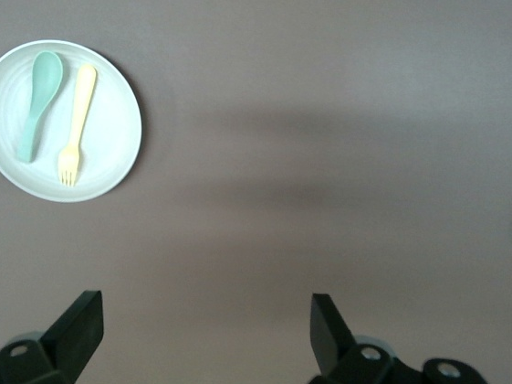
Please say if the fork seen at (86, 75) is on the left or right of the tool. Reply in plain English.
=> My answer: left.
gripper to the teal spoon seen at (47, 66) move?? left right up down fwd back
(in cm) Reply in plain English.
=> Head 21.2 cm left, 17.6 cm up and 28.0 cm forward.
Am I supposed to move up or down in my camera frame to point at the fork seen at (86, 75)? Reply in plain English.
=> Up, in the camera frame.
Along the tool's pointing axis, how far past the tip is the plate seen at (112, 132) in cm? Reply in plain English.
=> Roughly 31.1 cm ahead of the tips.
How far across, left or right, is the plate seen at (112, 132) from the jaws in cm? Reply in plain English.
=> Maybe 14.5 cm left.
